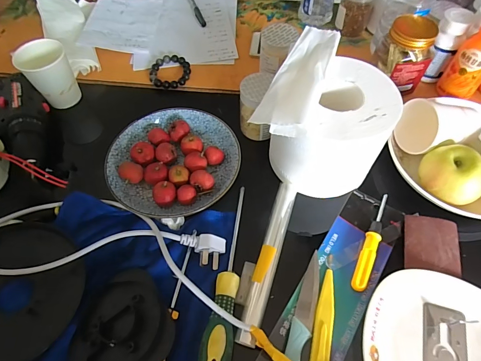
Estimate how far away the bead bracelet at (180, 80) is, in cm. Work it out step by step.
Opposite edges: (149, 72), (191, 72)
Physical span across the line of sight ≈ 7.4 cm
Span in pixels = 191 − 149 = 42 px
Focal length ≈ 320 px
Distance = focal length × physical span / span in pixels = 320 × 7.4 / 42 = 56.4 cm
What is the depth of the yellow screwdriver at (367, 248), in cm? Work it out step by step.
Opposite edges: (387, 193), (356, 291)
Physical span across the line of sight ≈ 12.8 cm
Span in pixels = √((387 − 356)² + (291 − 193)²) = 103 px
Distance = focal length × physical span / span in pixels = 320 × 12.8 / 103 = 39.8 cm
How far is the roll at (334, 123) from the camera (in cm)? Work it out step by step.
Opposite edges: (371, 64), (295, 191)
Physical span across the line of sight ≈ 19.4 cm
Span in pixels = √((371 − 295)² + (191 − 64)²) = 148 px
Distance = focal length × physical span / span in pixels = 320 × 19.4 / 148 = 41.9 cm
